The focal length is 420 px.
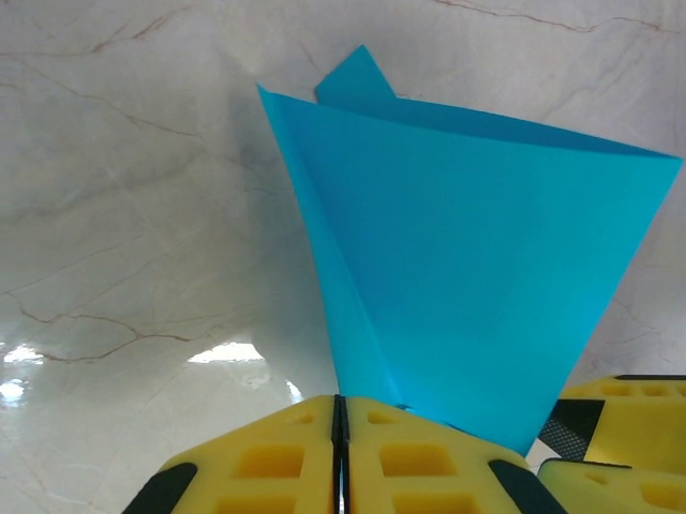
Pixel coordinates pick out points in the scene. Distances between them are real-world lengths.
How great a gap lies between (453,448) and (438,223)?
5.1cm

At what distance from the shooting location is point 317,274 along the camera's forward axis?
0.118 m

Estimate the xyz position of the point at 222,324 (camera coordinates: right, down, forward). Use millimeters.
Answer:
(-30, 17, 110)

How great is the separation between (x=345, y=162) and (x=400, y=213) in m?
0.018

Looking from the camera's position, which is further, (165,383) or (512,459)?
(165,383)

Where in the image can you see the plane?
(461, 246)

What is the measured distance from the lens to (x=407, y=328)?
0.116 m

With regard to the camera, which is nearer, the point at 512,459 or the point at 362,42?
the point at 512,459

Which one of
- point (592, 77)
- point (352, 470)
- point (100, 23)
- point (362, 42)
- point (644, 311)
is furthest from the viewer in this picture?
point (644, 311)

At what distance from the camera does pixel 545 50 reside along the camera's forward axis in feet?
0.438

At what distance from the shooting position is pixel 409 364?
0.401ft

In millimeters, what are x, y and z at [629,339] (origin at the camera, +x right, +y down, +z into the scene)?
(141, 39, 201)

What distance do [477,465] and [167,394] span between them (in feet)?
0.263

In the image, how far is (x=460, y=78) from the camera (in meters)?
0.123

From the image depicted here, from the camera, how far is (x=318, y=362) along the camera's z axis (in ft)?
0.415

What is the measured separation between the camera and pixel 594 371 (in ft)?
0.638

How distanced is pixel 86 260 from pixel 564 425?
0.166m

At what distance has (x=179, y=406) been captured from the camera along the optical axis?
0.111 metres
